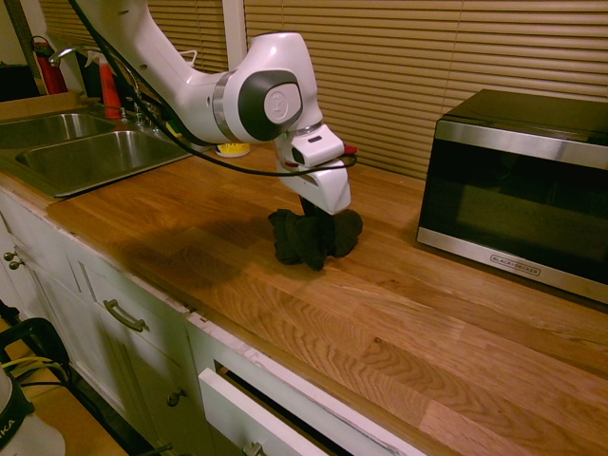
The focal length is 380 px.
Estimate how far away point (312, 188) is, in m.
0.583
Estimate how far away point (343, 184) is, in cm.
54.2
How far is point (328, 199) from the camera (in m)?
0.539
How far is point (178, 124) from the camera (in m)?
0.531
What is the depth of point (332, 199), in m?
0.540
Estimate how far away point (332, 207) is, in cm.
54.5
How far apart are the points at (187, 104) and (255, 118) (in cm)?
11.4
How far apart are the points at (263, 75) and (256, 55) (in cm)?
4.4
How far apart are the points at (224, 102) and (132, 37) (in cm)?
12.0
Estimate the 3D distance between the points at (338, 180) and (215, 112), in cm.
19.0
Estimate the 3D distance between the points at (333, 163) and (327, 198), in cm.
5.0
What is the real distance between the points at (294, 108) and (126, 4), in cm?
21.4
